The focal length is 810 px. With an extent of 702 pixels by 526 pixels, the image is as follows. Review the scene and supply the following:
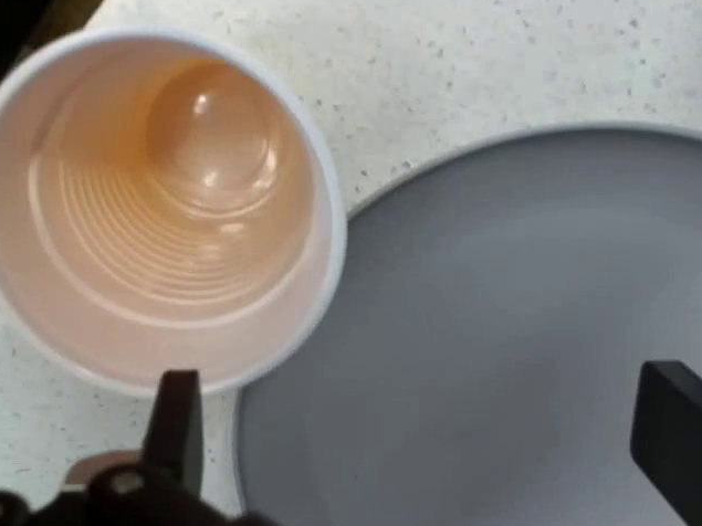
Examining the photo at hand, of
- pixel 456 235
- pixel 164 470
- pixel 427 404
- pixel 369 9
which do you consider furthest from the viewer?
pixel 427 404

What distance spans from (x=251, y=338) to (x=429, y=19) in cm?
14.1

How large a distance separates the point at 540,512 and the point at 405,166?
163 mm

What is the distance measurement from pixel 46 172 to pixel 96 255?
3.1 centimetres

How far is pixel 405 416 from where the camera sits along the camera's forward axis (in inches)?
13.27

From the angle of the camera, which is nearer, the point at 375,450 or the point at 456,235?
the point at 456,235

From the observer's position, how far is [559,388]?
0.335 metres

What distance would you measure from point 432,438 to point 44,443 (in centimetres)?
17.0

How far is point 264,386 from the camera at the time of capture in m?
0.324

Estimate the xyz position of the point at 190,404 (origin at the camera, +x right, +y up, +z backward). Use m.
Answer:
(-0.028, -0.025, -0.139)

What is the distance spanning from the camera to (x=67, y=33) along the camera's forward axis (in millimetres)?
1112

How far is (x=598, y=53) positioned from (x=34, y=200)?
0.198m

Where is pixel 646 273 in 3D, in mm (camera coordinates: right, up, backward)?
(111, -5, -320)

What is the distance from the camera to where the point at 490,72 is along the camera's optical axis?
11.73 inches

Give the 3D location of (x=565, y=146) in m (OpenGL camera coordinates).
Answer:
(0.075, 0.041, -0.298)

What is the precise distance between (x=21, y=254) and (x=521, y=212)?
0.182 m

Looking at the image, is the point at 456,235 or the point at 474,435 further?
the point at 474,435

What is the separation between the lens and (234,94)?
296 millimetres

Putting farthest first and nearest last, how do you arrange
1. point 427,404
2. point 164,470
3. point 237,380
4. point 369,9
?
point 427,404
point 369,9
point 237,380
point 164,470

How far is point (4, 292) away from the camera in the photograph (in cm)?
20.2

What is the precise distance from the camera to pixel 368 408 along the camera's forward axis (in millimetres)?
335

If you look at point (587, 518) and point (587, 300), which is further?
point (587, 518)

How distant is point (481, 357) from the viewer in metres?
0.330
